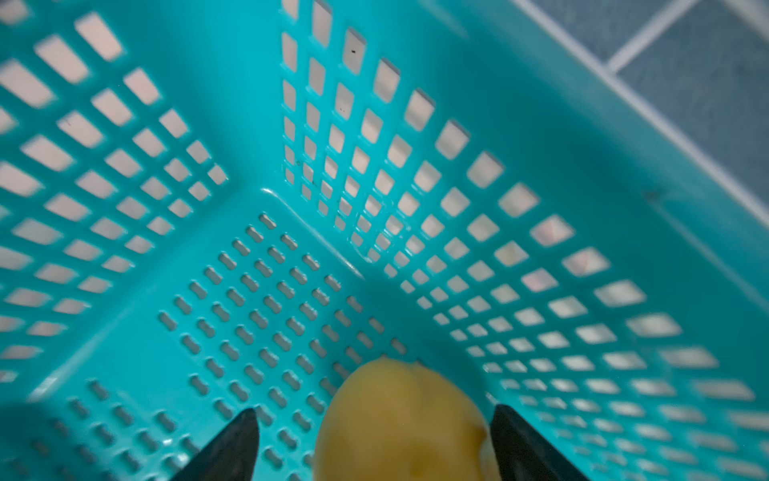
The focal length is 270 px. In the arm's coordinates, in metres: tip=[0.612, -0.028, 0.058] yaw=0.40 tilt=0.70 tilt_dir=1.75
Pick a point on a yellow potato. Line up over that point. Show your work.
Yellow potato: at (404, 428)
Spot straight below the gripper: (371, 419)
Gap right in the picture ~ 0.010 m
Gap up in the picture ~ -0.002 m
Picture right, in the arm's axes = (cos(yaw), sin(yaw)) = (cos(0.40), sin(0.40)) = (0.921, 0.389)
Picture up, in the arm's axes = (-sin(yaw), cos(yaw)) = (-0.389, 0.921)
Move = gap right * picture right + gap up * picture up = 0.010 * (0.921, 0.389) + (-0.002) * (-0.389, 0.921) = (0.010, 0.002) m
Goal = tip + move = (0.612, -0.028) + (0.010, 0.002) = (0.622, -0.026) m
Length of the move = sqrt(0.010**2 + 0.002**2) = 0.010 m
Lined up already (within 0.02 m)? 0.010 < 0.02, so yes
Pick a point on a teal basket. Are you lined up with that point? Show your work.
Teal basket: at (302, 189)
Spot straight below the gripper: (371, 419)
Gap right in the picture ~ -0.029 m
Gap up in the picture ~ 0.090 m
Picture right, in the arm's axes = (cos(yaw), sin(yaw)) = (cos(0.40), sin(0.40)) = (0.921, 0.389)
Picture up, in the arm's axes = (-sin(yaw), cos(yaw)) = (-0.389, 0.921)
Move = gap right * picture right + gap up * picture up = -0.029 * (0.921, 0.389) + 0.090 * (-0.389, 0.921) = (-0.062, 0.072) m
Goal = tip + move = (0.612, -0.028) + (-0.062, 0.072) = (0.550, 0.044) m
Length of the move = sqrt((-0.062)**2 + 0.072**2) = 0.095 m
Lined up (within 0.02 m)? 0.095 >= 0.02, so no
